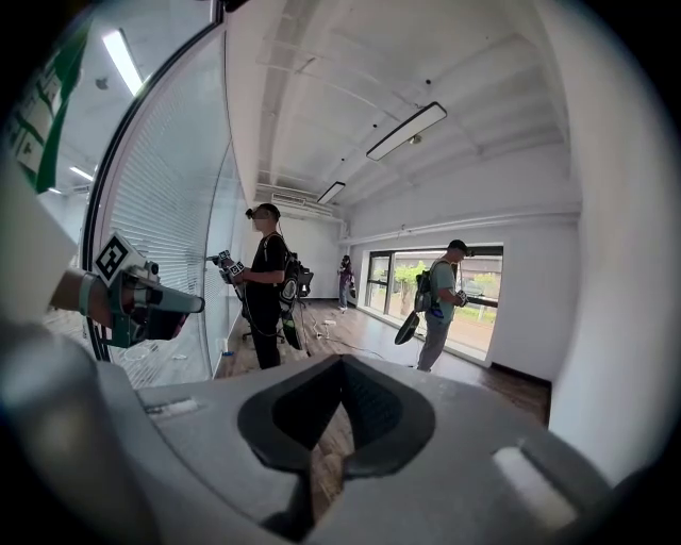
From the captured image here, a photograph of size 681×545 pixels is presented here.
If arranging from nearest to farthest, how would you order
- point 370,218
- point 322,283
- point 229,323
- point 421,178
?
point 229,323
point 421,178
point 370,218
point 322,283

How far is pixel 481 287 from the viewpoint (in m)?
2.255

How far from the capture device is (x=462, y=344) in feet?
7.871

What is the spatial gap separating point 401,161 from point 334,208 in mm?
3143

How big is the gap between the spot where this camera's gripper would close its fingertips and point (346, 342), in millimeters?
2821

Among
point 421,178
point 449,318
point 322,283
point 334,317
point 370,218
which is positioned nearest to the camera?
point 449,318

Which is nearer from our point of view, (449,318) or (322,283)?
(449,318)

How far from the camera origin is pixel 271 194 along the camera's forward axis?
461.5 centimetres

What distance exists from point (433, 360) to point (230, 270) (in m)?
2.096

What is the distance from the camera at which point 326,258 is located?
18.941ft

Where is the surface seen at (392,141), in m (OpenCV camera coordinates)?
(0.656, -1.751, 1.720)

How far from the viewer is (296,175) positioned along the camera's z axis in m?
4.036

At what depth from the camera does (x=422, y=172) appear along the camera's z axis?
2.921 m

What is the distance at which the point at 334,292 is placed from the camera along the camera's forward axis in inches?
233.48

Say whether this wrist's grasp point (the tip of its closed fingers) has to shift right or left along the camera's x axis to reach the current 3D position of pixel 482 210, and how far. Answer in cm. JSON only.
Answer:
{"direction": "right", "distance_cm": 223.1}

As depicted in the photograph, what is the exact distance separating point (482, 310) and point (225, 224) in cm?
422.1

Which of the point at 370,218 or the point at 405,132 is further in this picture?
the point at 370,218

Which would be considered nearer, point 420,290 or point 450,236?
point 420,290

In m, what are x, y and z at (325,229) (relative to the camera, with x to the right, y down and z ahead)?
(-0.638, -1.605, 5.730)

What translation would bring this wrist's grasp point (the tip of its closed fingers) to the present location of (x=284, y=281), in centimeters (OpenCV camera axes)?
(-46.4, 1.5, 115.5)

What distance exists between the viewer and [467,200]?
219.4 centimetres

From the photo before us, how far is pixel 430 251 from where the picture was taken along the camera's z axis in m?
3.324

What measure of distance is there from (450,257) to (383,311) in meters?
3.130

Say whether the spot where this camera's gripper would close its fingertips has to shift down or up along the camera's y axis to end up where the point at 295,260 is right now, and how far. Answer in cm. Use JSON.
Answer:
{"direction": "up", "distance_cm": 16.5}

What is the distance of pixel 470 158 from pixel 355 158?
2.243 m

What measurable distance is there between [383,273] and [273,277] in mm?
3921

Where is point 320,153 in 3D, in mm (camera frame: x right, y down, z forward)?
(-485, -2674, 3091)
